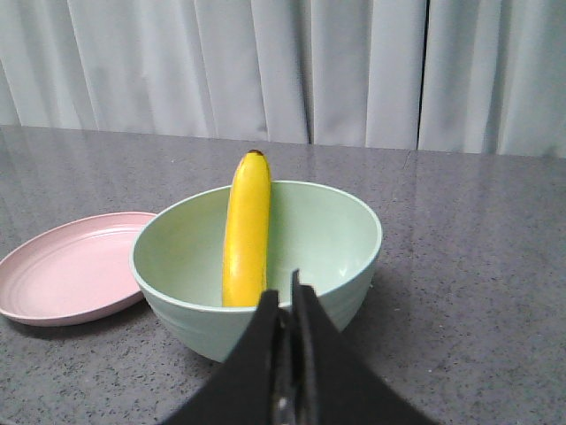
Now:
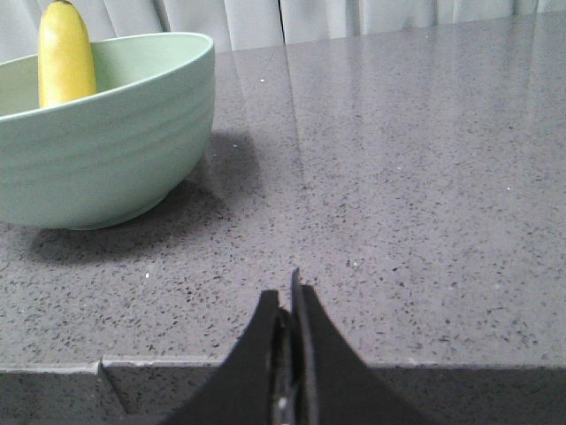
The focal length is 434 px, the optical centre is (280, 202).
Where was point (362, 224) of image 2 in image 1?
out of view
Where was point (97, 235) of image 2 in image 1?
hidden
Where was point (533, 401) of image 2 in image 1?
out of view
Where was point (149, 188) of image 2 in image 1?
hidden
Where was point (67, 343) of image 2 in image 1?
out of view
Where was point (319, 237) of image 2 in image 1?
out of view
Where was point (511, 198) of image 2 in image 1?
out of view
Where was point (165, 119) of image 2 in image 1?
[340, 311]
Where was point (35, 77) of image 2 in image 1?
[222, 204]
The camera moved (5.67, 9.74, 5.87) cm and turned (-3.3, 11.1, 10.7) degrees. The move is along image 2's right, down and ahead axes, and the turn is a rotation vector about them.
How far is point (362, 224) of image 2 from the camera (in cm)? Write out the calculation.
Same point in image 1: out of view, so can't triangulate
Depth by eye ≈ 25.7 cm
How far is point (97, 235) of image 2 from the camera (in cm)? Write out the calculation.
Same point in image 1: hidden, so can't triangulate
Depth by eye ≈ 28.8 cm
